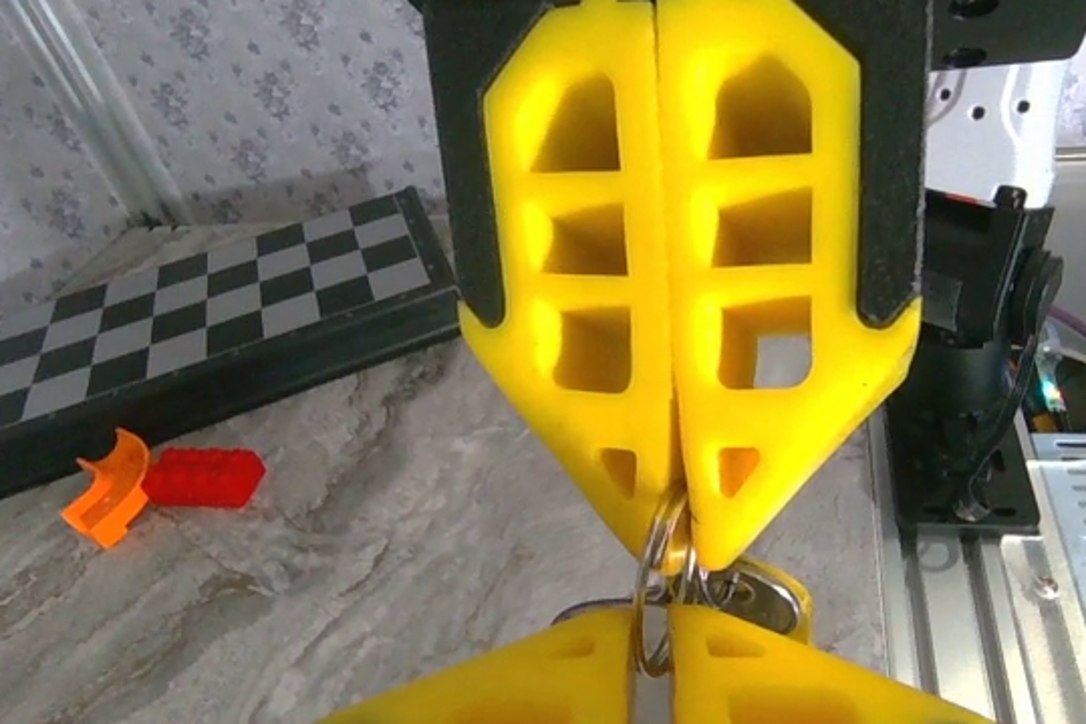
I'm wondering whether the red block is less wide than 22 millimeters. No
What's your best estimate of how long the red block is? [mm] Reply in plain English. The physical length of the red block comes to roughly 72 millimeters.
Give me the range from the camera to the red block. [mm] Reply in plain English. From where the picture was taken, the red block is about 483 millimeters away.
